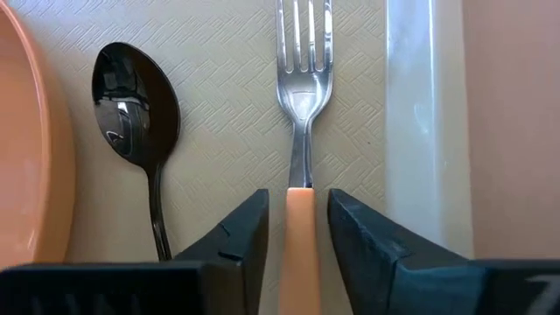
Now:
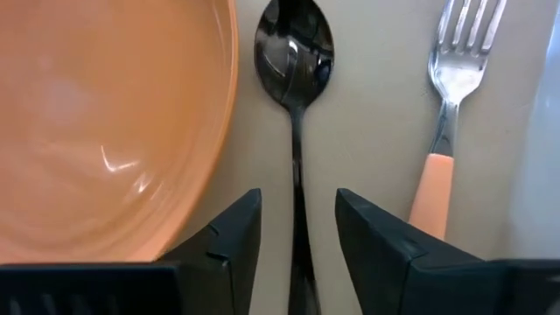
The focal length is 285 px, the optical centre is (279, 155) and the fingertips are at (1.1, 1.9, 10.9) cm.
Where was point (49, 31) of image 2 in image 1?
out of view
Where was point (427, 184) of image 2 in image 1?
[290, 222]
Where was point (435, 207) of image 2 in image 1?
[301, 249]
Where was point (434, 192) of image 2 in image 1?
[298, 230]
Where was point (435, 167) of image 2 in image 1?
[295, 203]
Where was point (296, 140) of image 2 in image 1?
[153, 202]
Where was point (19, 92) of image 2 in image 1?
out of view
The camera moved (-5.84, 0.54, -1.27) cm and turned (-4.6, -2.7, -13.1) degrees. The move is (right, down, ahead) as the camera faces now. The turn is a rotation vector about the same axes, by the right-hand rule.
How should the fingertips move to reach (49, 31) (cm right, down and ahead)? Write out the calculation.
In image 1: out of view, so can't triangulate
Depth ≈ 16.9 cm
Right of the camera ≈ -13.8 cm
Down from the camera ≈ -7.4 cm
From the fingertips = (right, down, depth) - fingertips = (-13.8, -7.4, 16.9) - (1.1, 1.9, 10.9) = (-14.9, -9.3, 6.0) cm
Would closing now pinch that exact spot? no
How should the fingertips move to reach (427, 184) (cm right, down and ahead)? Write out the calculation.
In image 1: (290, 222)
Lens distortion: small
Corrected for the turn = (290, 222) rotated by (4.6, 2.7, 13.1) degrees = (290, 201)
Parallax in x = 290 - 427 = -137 px
Pixels from centre = 290 - 279 = 11 px
Depth = (focal length * move right - pixels from centre * move ahead) / parallax = (285 * (-5.84) - 11 * (-1.27)) / (-137) = (-1664.4 - (-13.97)) / (-137) = -1650.43 / (-137) = 12.0 cm
Right of the camera = (x - centre x) * depth / focal length = (427 - 279) * 12.0 / 285 = 6.2 cm
Down from the camera = (y - centre y) * depth / focal length = (184 - 155) * 12.0 / 285 = 1.2 cm
From the fingertips = (right, down, depth) - fingertips = (6.2, 1.2, 12.0) - (1.1, 1.9, 10.9) = (5.1, -0.7, 1.1) cm
Would closing now pinch that exact spot? no
